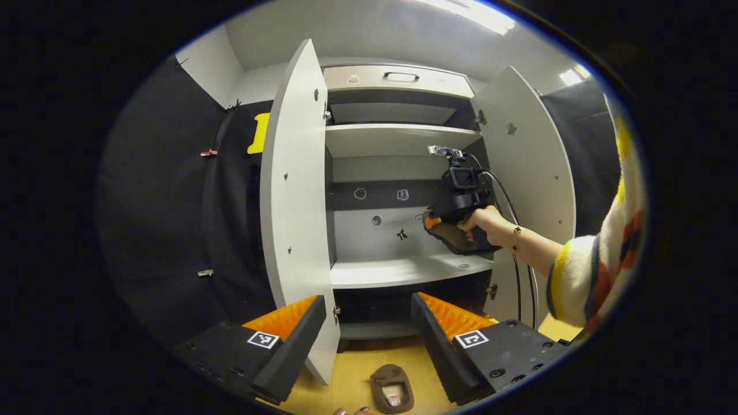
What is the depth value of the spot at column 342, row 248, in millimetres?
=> 702 mm
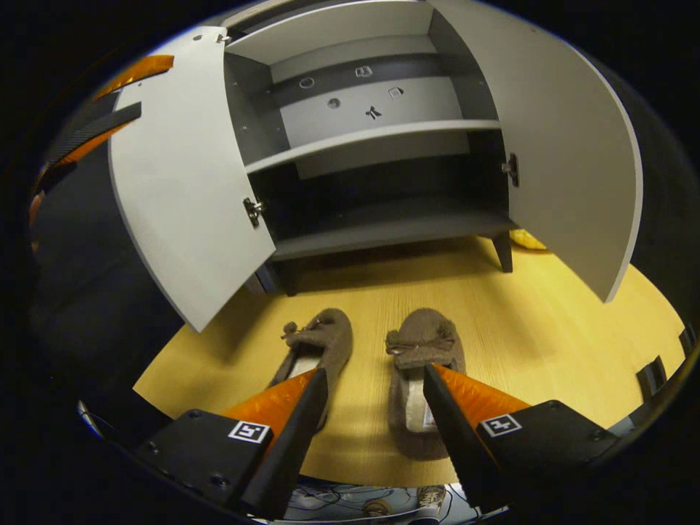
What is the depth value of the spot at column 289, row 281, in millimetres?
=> 536 mm
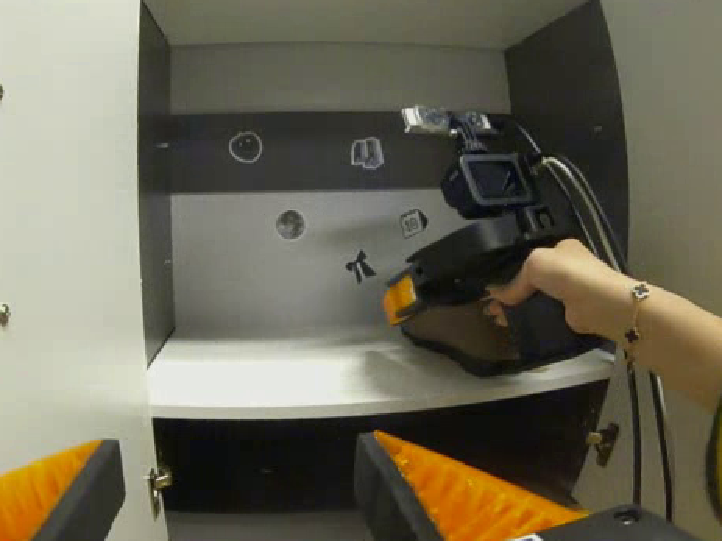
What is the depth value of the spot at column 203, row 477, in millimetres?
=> 566 mm
